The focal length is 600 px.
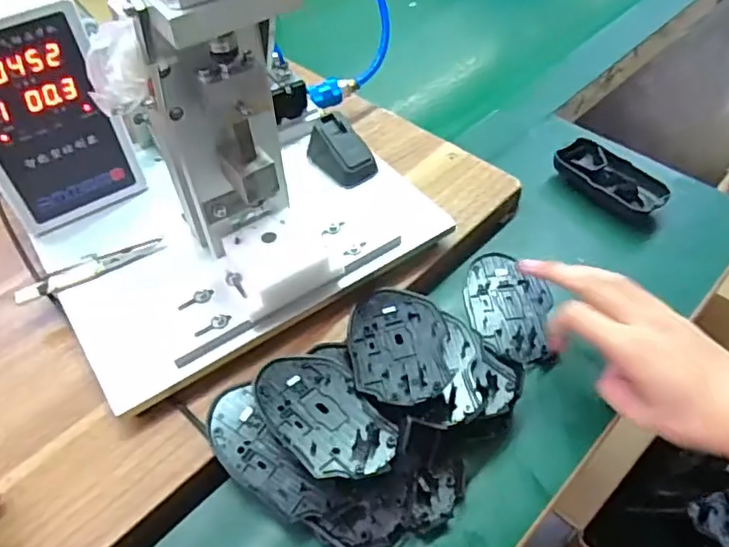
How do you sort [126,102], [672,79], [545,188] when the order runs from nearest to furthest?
[126,102] < [545,188] < [672,79]

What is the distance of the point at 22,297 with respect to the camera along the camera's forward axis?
0.48m

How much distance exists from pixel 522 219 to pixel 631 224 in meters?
0.11

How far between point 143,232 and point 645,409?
41.8 centimetres

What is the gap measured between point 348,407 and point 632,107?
49.66 inches

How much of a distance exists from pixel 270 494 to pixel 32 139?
1.088 feet

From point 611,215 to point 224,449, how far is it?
1.396ft

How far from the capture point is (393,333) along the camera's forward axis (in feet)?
1.52

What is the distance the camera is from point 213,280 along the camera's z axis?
0.47 meters

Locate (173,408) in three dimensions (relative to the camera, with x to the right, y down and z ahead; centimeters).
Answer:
(-13.8, 9.8, 43.6)

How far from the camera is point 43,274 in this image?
50.5cm

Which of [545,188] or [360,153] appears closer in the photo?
[360,153]

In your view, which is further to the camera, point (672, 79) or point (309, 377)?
point (672, 79)

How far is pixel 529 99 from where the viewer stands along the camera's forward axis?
72.9 centimetres

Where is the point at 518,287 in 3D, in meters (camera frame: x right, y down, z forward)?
(0.136, 0.013, 0.532)

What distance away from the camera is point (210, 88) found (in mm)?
355

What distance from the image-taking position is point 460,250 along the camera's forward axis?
54.2cm

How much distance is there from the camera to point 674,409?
1.269ft

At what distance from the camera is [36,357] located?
1.564 feet

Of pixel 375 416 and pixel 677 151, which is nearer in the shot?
pixel 375 416

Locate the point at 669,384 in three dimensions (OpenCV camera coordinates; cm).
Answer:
(19.6, 7.2, 38.8)

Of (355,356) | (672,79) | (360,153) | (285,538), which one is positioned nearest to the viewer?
(285,538)

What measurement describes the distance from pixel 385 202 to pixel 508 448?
22.9cm
